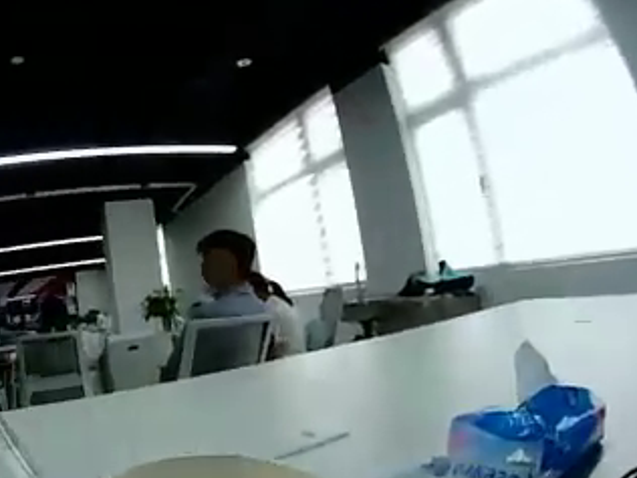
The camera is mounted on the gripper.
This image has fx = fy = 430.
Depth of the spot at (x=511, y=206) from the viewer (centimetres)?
About 248.9 centimetres

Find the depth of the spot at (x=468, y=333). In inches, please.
About 43.8 inches

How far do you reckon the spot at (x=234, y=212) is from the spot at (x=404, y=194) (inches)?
About 112.6 inches

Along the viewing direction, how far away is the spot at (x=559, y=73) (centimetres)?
About 210.3 centimetres

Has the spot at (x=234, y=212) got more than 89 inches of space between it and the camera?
Yes

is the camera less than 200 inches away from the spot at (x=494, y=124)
Yes

